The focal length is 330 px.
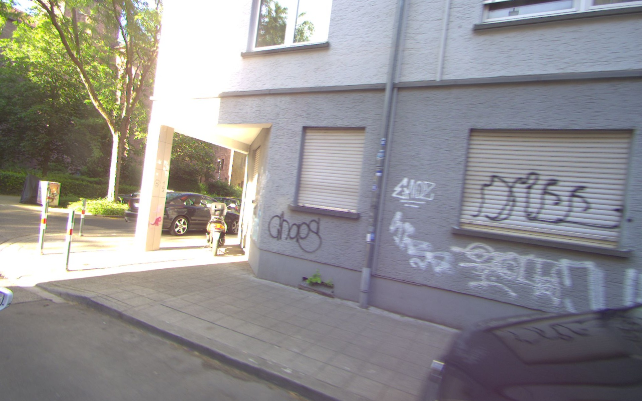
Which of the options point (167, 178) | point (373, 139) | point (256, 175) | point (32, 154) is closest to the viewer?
point (373, 139)

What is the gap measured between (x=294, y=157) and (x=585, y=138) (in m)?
4.16

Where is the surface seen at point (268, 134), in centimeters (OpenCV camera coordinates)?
(-110, -146, 666)

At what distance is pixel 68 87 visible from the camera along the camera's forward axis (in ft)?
65.7

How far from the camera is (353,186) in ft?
17.8

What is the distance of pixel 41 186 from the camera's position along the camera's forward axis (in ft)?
48.5

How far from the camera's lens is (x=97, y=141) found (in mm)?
21903

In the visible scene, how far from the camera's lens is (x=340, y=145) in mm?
5597

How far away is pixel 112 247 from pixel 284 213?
463 cm

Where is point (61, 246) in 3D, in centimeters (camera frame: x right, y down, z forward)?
(-582, 79, 737)

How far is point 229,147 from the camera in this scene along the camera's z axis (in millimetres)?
9607

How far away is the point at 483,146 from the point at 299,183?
2966 mm

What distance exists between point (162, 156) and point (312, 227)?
4302 millimetres

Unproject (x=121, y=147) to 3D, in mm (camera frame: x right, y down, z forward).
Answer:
(-10169, -2992, 16664)

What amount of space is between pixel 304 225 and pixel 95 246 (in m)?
5.39

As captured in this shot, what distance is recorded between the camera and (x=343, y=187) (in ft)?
18.1

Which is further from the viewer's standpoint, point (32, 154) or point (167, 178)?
point (32, 154)

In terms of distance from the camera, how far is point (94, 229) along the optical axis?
34.1 feet

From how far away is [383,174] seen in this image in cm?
510

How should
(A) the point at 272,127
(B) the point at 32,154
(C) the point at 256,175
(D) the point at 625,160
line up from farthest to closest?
(B) the point at 32,154 > (C) the point at 256,175 > (A) the point at 272,127 > (D) the point at 625,160

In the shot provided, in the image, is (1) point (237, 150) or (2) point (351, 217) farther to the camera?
(1) point (237, 150)

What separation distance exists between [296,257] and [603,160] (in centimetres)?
446

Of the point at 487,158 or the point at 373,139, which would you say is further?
the point at 373,139
